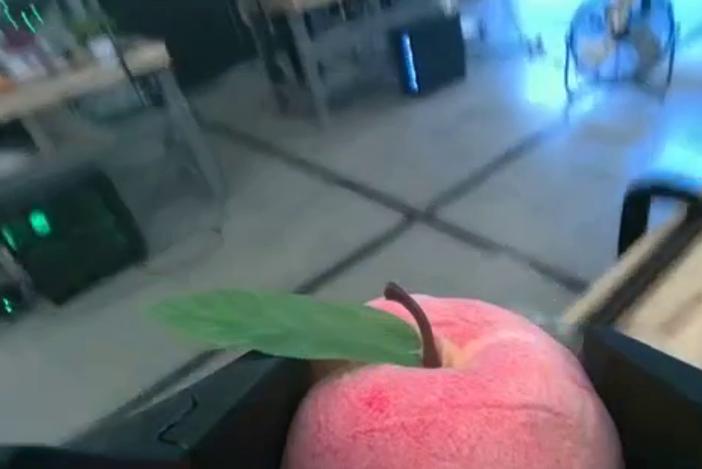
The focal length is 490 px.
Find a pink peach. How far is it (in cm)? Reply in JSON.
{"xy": [452, 425], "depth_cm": 7.4}
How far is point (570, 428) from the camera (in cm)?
7.7
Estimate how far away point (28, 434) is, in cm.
166.1
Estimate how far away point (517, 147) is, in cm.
272.1
